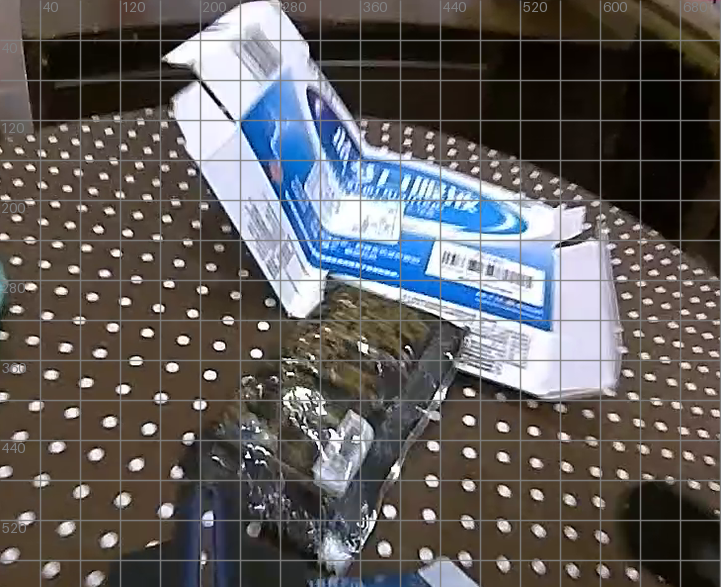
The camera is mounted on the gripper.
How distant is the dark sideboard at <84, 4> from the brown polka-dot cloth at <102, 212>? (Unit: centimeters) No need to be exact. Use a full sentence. A string stretched from the brown polka-dot cloth at <102, 212> to the dark sideboard at <84, 4> would measure 49 centimetres.
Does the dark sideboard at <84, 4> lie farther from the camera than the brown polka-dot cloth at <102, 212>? yes
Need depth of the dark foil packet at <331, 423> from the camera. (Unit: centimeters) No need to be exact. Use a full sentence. Seen from the camera, the dark foil packet at <331, 423> lies at a depth of 16 centimetres.
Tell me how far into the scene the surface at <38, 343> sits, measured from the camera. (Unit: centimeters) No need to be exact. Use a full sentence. The image puts the surface at <38, 343> at a depth of 17 centimetres.
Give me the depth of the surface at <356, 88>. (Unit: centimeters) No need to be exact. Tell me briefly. The surface at <356, 88> is at a depth of 69 centimetres.
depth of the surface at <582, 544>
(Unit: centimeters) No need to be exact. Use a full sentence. The surface at <582, 544> appears at a camera distance of 17 centimetres.
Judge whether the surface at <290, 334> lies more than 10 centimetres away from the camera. yes
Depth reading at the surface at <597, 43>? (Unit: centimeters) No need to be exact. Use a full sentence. The image puts the surface at <597, 43> at a depth of 83 centimetres.
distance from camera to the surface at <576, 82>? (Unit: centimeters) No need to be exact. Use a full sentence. The camera sees the surface at <576, 82> at a depth of 86 centimetres.
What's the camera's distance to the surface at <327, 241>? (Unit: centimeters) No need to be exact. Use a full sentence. In this image, the depth of the surface at <327, 241> is roughly 23 centimetres.
